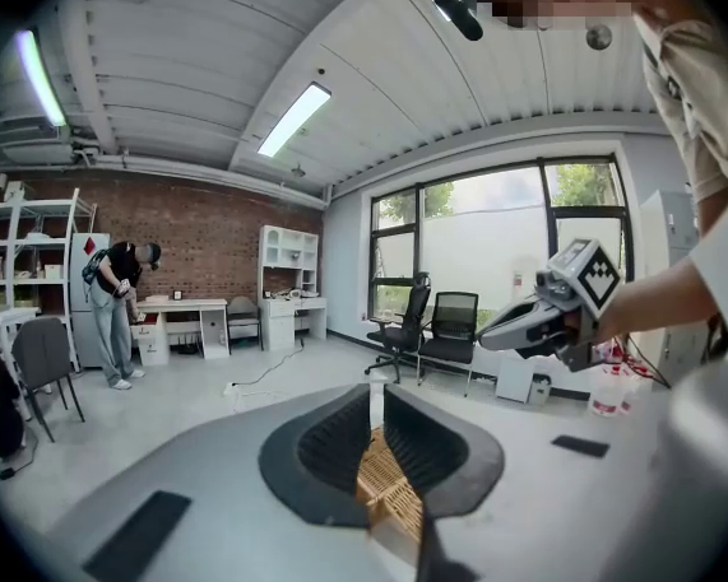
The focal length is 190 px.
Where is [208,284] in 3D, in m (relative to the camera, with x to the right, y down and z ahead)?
(-2.355, -0.090, 2.498)

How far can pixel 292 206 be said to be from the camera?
10.960 feet

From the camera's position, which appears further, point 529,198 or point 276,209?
point 276,209

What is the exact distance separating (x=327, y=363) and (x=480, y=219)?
270.6 centimetres

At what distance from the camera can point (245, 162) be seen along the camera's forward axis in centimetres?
244.9

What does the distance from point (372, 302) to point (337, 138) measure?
8.433 ft

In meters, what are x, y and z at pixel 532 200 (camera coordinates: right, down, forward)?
(1.947, -1.060, 1.658)

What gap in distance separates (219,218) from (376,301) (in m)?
2.913

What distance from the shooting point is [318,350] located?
2805mm

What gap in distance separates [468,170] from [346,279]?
253.2 centimetres

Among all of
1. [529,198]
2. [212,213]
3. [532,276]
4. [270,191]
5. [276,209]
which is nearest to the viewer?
[532,276]

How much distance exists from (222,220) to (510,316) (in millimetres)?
3528

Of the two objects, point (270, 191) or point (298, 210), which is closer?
point (270, 191)

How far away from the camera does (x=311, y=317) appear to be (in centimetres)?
363.0

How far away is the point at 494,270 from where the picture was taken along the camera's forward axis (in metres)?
2.049

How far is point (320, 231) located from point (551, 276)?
397.9 cm

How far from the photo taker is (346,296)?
336.9 centimetres

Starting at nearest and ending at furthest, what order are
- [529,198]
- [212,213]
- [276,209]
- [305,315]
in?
[529,198]
[212,213]
[276,209]
[305,315]

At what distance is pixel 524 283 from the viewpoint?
1362 mm

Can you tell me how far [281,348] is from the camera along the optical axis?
9.021 ft

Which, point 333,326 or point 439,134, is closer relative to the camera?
point 439,134

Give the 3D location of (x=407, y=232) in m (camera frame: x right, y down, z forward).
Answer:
(0.668, -0.912, 2.861)

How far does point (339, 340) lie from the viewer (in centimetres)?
337.1
